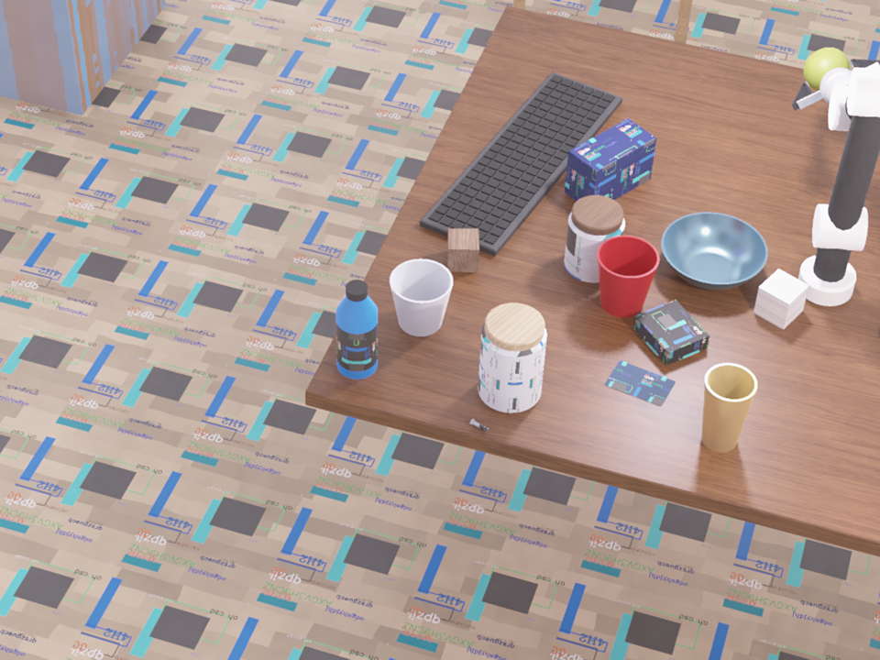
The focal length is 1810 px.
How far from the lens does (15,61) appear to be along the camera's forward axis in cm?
392.4

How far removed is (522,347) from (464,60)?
189.6 centimetres

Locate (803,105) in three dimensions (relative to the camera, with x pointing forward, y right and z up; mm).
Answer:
(2683, 540, 333)

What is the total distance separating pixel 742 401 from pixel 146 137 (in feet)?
6.436

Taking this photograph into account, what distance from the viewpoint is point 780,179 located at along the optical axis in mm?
2831

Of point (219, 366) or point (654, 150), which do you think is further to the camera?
point (219, 366)

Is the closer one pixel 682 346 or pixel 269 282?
pixel 682 346

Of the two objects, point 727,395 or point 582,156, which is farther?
point 582,156

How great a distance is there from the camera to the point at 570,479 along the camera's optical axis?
3279 millimetres

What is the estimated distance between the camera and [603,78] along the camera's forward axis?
9.847 feet

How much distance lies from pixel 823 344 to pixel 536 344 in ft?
1.512

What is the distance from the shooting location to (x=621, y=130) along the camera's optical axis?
277.2 centimetres

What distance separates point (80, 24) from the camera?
3849 mm

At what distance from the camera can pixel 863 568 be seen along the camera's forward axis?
10.350 feet

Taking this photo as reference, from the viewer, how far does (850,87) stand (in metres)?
2.389

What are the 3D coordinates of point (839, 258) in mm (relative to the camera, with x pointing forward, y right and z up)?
(2584, 571, 102)

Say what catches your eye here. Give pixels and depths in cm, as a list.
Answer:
- card (640,383): 251.2 cm
- jar (590,234): 258.4 cm

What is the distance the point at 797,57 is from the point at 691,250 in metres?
1.651
